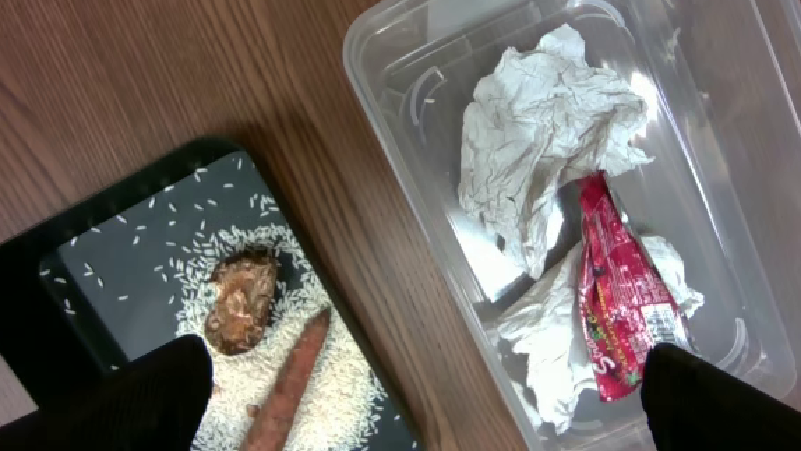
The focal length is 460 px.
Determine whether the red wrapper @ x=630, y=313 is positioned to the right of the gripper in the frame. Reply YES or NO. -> YES
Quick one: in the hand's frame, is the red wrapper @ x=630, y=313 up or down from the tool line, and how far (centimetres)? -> Down 10.9 centimetres
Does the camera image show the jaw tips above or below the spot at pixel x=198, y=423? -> Above
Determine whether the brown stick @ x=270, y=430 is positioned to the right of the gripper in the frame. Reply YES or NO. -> NO
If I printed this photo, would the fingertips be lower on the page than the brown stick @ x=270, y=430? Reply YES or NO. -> NO
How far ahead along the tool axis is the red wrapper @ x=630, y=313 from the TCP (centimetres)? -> About 14.5 centimetres
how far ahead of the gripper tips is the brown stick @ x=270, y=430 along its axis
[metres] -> About 0.122 metres
